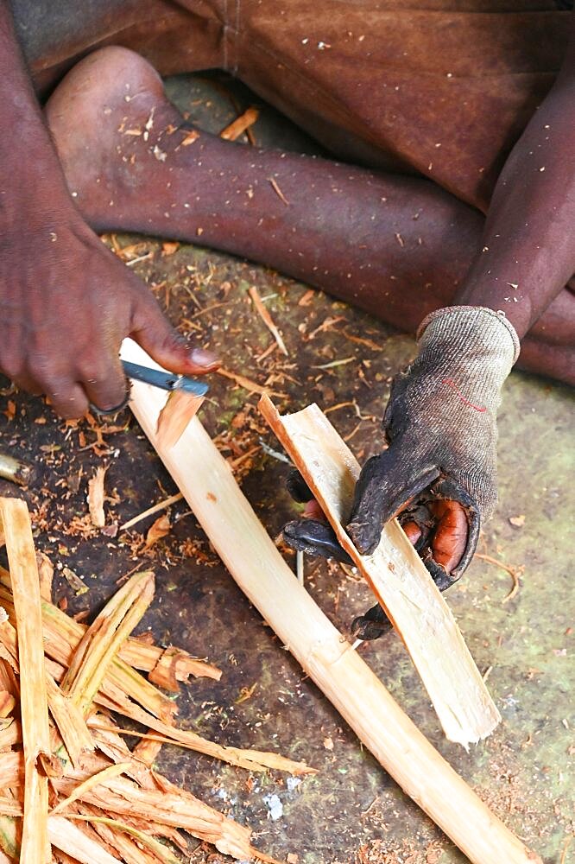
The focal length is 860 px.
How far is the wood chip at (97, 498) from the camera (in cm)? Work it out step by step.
Opposite edges: (99, 467), (98, 528)
Physical span ≈ 17.3 cm
Span in the image = √((99 − 98)² + (528 − 467)²) = 61 px
Depth = focal length × physical span / span in the image = 860 × 17.3 / 61 = 243.9 cm
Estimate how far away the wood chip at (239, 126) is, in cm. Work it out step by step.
Opposite edges: (223, 139), (258, 109)
Physical span ≈ 15.5 cm
Span in the image = √((258 − 223)² + (139 − 109)²) = 46 px
Depth = focal length × physical span / span in the image = 860 × 15.5 / 46 = 289.8 cm
